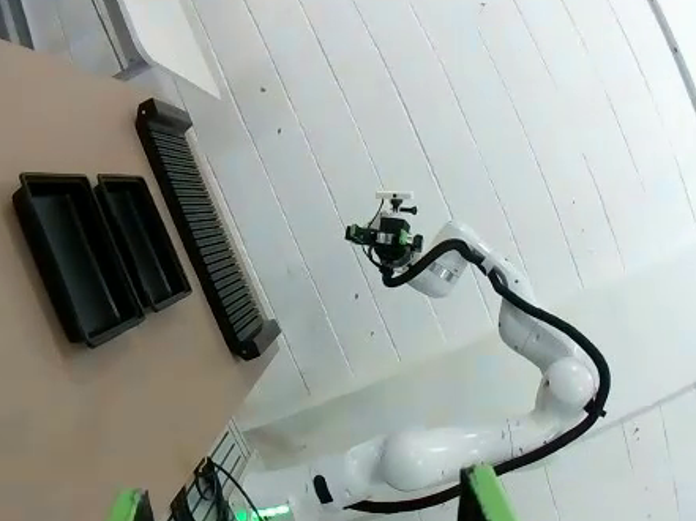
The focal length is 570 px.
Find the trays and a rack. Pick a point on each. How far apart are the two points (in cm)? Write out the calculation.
Trays: at (103, 251), depth ~ 63.9 cm
Rack: at (204, 224), depth ~ 100.0 cm
Difference across the image ~ 9.7 cm
Depth difference = 100.0 - 63.9 = 36.1 cm
Distance = sqrt(difference across the image**2 + depth difference**2) = sqrt(9.7**2 + 36.1**2) = 37.4 cm
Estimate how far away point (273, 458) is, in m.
2.27
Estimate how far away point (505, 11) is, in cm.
194.1
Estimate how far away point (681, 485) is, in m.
2.17
